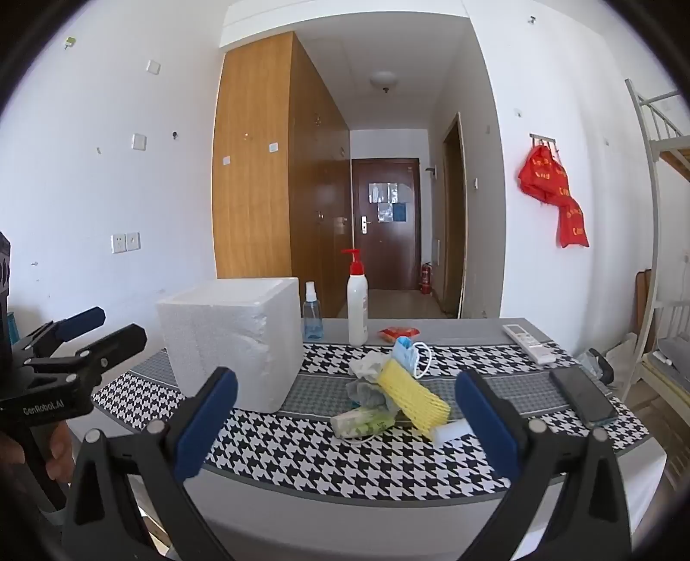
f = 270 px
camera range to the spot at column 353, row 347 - 21.5 inches
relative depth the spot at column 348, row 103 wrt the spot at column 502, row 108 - 61.2 inches
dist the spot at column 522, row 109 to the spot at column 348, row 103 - 88.2 inches
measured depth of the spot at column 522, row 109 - 39.7 inches
